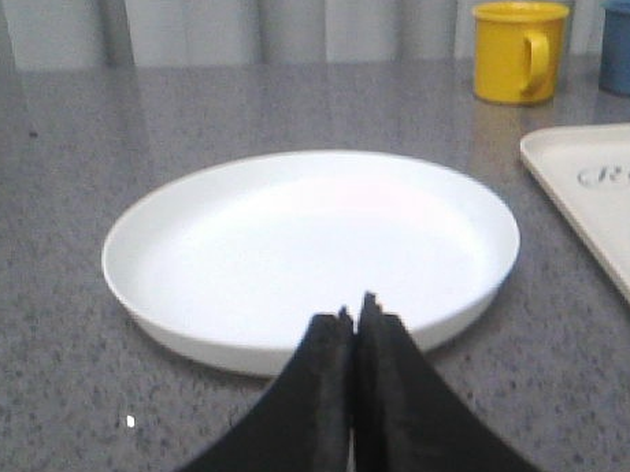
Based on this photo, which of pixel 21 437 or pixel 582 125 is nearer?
pixel 21 437

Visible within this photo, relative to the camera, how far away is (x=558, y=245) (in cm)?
32.3

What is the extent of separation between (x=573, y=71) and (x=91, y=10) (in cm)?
48.6

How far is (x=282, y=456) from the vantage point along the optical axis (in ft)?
0.24

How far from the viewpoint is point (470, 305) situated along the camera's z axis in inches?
9.72

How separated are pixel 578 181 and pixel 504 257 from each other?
130 millimetres

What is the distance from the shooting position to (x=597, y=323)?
0.26 m

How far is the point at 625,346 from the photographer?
25.0cm

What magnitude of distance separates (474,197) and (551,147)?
12.4 cm

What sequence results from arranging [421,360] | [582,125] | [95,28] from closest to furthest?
[421,360], [582,125], [95,28]

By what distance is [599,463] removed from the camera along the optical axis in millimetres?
202

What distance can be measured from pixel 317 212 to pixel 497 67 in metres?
0.25

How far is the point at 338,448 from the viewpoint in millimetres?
79

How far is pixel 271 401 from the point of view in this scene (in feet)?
0.29

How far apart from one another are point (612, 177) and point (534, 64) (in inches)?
6.07

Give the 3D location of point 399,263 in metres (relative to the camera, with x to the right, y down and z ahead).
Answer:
(0.040, 0.013, 0.315)

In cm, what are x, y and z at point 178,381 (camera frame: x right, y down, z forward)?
(-4.9, 5.2, 25.1)

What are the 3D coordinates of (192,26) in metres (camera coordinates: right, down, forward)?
(-0.125, -0.214, 0.691)

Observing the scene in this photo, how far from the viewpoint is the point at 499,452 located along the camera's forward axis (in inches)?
2.99

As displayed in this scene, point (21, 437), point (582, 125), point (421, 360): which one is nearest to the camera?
point (421, 360)

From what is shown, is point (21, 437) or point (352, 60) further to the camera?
point (352, 60)

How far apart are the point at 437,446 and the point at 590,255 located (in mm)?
264

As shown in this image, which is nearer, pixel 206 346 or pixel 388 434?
pixel 388 434
